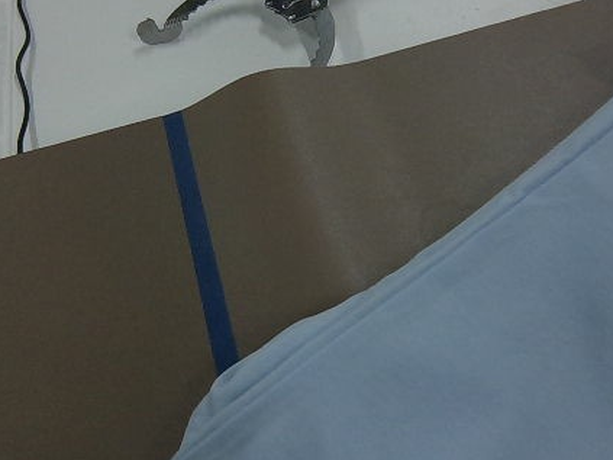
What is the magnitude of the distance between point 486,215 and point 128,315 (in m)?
0.158

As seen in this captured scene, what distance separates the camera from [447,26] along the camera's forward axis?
0.515 meters

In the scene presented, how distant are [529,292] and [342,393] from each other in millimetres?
88

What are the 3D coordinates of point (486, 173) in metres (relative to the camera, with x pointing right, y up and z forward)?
(0.082, 0.026, 0.310)

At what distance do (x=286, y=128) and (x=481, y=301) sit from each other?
0.127 meters

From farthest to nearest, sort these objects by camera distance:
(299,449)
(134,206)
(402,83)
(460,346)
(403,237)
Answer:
1. (402,83)
2. (134,206)
3. (403,237)
4. (460,346)
5. (299,449)

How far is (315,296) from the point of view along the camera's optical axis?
0.934 ft

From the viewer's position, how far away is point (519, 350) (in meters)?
0.265

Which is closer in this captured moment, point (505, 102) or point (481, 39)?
point (505, 102)

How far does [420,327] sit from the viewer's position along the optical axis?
0.266 metres

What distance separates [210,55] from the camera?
1.681 feet

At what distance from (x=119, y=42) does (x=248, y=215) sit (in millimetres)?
290

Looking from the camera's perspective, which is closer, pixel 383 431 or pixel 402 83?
pixel 383 431

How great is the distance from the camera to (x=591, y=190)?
0.296 metres

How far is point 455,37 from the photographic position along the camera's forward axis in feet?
1.160

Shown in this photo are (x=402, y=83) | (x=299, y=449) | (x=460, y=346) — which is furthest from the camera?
(x=402, y=83)

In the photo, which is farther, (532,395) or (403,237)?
(403,237)

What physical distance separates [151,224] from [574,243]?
0.611 ft

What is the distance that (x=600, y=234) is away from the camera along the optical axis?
0.943 feet

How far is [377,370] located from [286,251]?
0.069 meters

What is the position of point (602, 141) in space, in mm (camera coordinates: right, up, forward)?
(132, 39, 301)

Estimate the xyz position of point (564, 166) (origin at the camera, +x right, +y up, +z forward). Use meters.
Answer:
(0.113, 0.028, 0.298)

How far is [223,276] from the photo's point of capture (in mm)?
293
